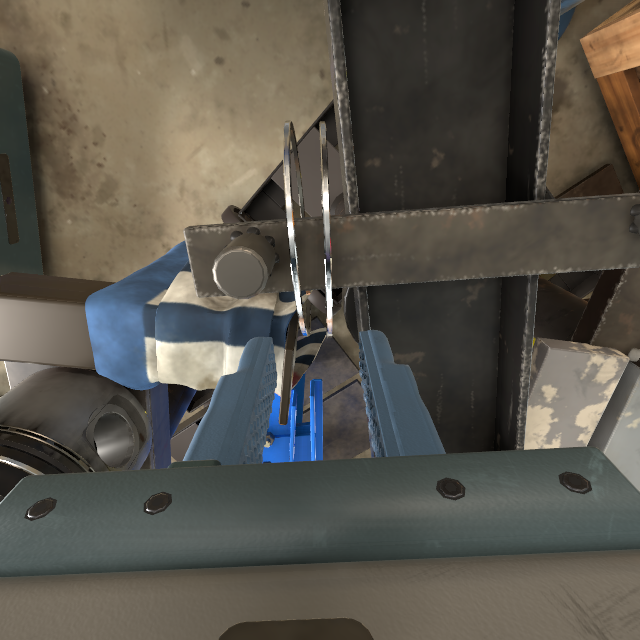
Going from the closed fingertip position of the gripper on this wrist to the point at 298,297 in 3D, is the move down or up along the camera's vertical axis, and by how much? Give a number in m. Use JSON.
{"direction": "up", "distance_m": 0.025}

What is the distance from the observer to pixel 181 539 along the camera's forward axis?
61 millimetres

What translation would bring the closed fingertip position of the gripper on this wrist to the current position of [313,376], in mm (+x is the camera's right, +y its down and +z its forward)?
(-13, 109, 691)

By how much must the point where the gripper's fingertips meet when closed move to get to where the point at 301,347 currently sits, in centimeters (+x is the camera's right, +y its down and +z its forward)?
(-1.7, 1.2, 22.0)

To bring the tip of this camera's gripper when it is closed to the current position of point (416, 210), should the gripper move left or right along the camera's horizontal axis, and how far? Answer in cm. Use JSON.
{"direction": "right", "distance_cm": 4.5}

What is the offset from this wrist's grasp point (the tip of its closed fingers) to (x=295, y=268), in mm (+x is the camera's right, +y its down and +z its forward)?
(-10, -38, 15)

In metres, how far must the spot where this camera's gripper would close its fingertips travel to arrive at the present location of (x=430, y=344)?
0.107

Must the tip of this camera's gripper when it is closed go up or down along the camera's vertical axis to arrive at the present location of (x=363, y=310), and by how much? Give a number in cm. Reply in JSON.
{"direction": "up", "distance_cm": 1.9}

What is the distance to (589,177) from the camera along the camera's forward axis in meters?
0.698

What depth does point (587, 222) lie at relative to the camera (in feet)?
0.582

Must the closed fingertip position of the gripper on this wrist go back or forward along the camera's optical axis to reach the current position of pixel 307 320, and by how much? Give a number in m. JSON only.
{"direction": "forward", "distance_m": 0.093}

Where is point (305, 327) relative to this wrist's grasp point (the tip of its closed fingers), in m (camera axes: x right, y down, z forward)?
(-0.007, -0.011, 0.044)

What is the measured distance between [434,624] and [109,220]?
834 millimetres

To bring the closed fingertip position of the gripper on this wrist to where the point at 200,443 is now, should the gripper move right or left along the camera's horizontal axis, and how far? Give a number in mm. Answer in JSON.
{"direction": "left", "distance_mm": 30}

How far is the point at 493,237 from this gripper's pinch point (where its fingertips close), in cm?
9.8

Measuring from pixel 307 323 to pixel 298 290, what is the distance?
0.069 m

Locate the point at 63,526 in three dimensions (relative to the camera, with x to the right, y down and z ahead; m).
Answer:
(-0.042, 0.034, 0.065)

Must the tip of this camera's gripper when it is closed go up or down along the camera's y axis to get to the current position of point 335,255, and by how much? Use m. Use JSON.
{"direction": "up", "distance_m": 0.045}

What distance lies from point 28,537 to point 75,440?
227 mm

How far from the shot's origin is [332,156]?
600 mm
